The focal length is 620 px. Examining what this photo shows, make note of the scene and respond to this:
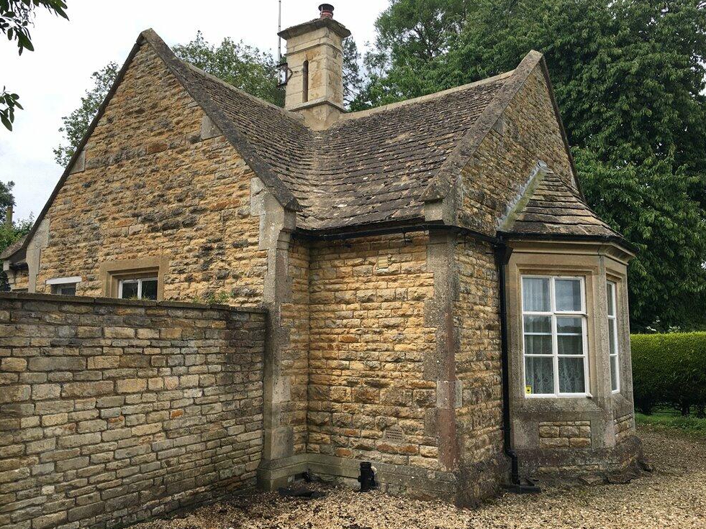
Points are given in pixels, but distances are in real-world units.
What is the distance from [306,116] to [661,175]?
11146 mm

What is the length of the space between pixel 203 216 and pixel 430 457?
507 cm

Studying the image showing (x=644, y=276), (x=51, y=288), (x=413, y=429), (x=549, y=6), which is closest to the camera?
(x=413, y=429)

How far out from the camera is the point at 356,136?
1280 cm

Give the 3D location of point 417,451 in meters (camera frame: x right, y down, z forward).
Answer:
(0.84, 2.46, 8.14)

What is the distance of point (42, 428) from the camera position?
597 cm

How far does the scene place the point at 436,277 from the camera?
27.2ft

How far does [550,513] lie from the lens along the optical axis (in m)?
7.77

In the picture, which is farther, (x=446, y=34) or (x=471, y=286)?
(x=446, y=34)

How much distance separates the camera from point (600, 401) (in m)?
9.47

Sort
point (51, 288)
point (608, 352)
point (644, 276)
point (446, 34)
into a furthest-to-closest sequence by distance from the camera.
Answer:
point (446, 34) > point (644, 276) > point (51, 288) > point (608, 352)

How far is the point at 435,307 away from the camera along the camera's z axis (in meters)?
8.24

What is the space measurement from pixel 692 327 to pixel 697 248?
3.38m

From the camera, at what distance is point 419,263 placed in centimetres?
846

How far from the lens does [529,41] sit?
832 inches

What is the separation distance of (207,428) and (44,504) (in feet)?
7.30

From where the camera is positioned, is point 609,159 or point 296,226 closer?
point 296,226

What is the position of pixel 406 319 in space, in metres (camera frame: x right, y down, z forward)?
(0.73, 0.76, 8.48)

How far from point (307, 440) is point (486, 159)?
5095mm

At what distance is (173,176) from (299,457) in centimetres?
510

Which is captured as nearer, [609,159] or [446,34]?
[609,159]

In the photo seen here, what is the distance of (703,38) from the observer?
2021cm

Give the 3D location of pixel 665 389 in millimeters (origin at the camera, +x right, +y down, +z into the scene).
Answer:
(8346, 3336, 16455)
